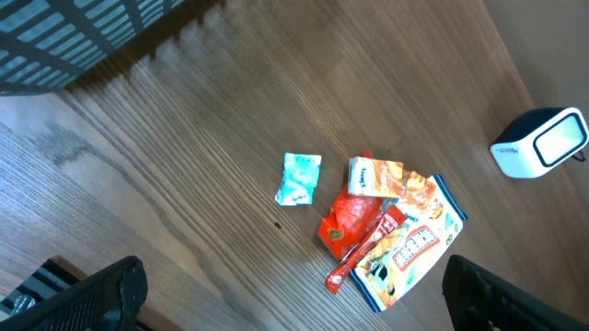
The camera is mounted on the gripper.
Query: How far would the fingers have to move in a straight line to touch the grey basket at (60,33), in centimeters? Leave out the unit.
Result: 22.8
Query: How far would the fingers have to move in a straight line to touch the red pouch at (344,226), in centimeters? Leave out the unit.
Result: 34.6
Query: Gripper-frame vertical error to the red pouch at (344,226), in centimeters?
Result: 19.4 down
